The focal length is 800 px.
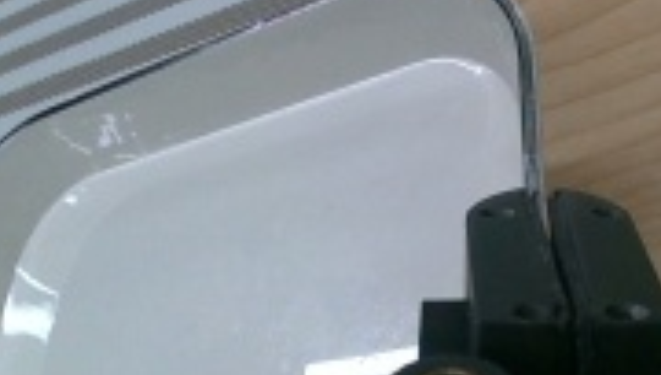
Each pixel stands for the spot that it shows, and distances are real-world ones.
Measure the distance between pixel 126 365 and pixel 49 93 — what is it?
14.1 cm

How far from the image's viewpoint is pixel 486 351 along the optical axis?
2.90 inches

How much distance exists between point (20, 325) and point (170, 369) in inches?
2.20

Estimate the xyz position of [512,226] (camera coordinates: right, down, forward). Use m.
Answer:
(0.021, 0.004, 0.091)

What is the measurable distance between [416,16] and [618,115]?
0.049 m

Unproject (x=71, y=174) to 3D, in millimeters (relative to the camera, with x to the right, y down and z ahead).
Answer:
(-70, -3, 237)

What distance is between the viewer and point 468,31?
170mm

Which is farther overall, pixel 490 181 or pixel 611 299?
pixel 490 181

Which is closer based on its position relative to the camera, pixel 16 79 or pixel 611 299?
pixel 611 299

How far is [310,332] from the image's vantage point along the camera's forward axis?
0.563 feet

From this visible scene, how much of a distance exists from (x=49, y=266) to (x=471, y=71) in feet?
0.424

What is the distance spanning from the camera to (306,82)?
199 mm

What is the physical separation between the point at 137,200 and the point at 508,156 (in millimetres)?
110

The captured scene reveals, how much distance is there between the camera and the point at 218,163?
21.4cm

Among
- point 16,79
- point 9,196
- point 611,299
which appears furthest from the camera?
point 16,79

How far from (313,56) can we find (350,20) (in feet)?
0.051

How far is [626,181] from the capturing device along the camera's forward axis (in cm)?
15.7

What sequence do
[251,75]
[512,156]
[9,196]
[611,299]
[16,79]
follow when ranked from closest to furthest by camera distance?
[611,299] → [512,156] → [251,75] → [9,196] → [16,79]

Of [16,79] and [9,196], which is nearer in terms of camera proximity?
[9,196]

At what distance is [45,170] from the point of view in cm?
23.6

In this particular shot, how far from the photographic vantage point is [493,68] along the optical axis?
169mm

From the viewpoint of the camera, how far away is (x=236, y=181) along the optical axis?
207mm

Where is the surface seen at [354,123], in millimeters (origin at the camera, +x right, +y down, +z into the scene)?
(6, -15, 191)
